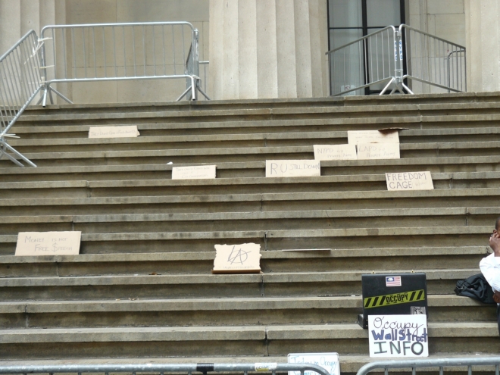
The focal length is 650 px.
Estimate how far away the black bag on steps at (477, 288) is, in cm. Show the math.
Opposite edges: (454, 289), (495, 302)
Real size ≈ 35.1 cm
Apparent size = sqrt((495 - 454)^2 + (302 - 289)^2) = 43 px
Distance from the camera = focal length * real size / apparent size = 650 * 35.1 / 43 = 530.6 cm
